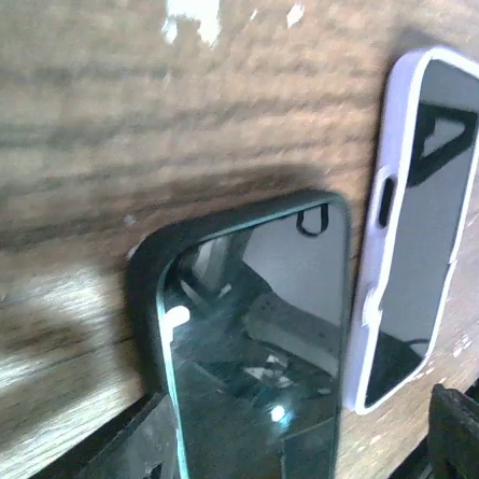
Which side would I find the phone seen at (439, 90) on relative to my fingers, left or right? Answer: Right.
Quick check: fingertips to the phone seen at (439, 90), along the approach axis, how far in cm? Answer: 9.7cm.
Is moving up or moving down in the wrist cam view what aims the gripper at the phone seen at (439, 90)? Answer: Up.
